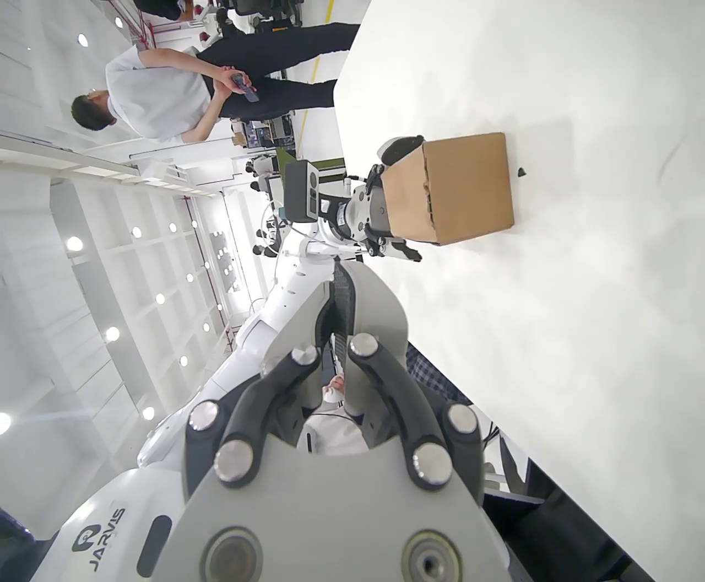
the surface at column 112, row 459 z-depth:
338.0 centimetres
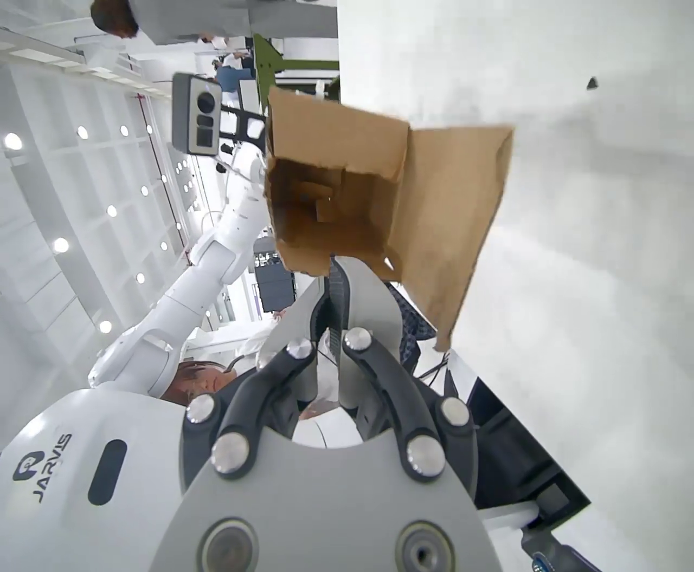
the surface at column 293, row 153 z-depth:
13.7 centimetres
